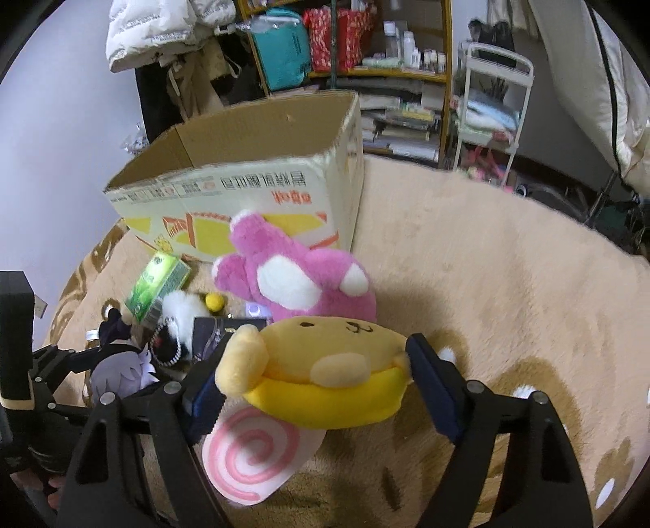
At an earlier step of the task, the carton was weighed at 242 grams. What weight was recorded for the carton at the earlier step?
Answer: The recorded weight was 242 grams.
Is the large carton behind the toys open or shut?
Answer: The carton is open at the top.
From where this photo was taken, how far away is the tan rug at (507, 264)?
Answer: 0.19 m
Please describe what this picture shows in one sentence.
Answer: A black gripper holds a yellow plush toy above a tan patterned blanket, with other soft toys, small items and a cardboard box nearby and shelves in the background.
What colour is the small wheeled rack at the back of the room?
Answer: The rack is white.
